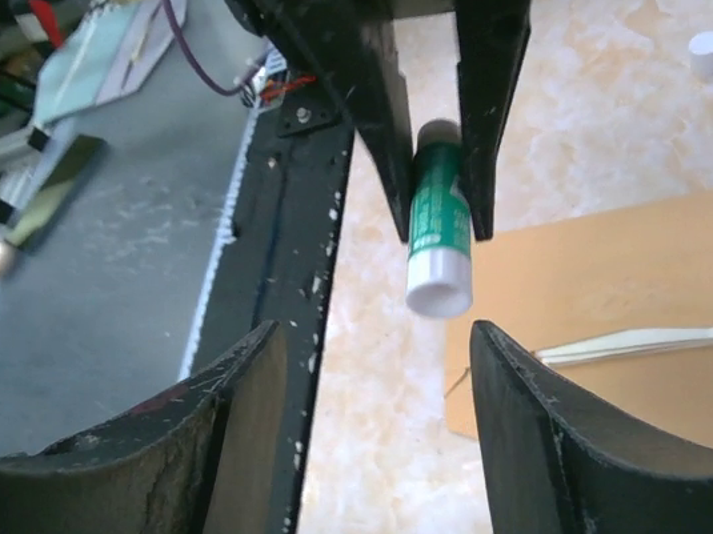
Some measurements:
Between the point at x=79, y=221 and the point at x=328, y=100, what's the distance? Answer in cm. Number only. Answer: 33.5
The point at x=623, y=29 — depth? Answer in cm. Number only. Answer: 40.7
Which is closer: the point at x=121, y=462, the point at x=83, y=48? Answer: point at x=121, y=462
How far off is the point at x=79, y=221 from whoever took this picture? Answer in cm. Number only. Answer: 67.1
Please compute the straight-line distance between the point at x=623, y=29 and the point at x=121, y=462. Answer in cm. Number only. Answer: 45.2
Tell me which of the point at x=475, y=128 and the point at x=328, y=100 sits nearer to the lens. Answer: point at x=475, y=128
What's the 3D distance the point at x=681, y=241 to the point at x=83, y=48? Answer in cm. Number only. Answer: 91.5
Estimate the distance from the camera to the point at x=681, y=241. Answer in cm. Number only. Answer: 31.5
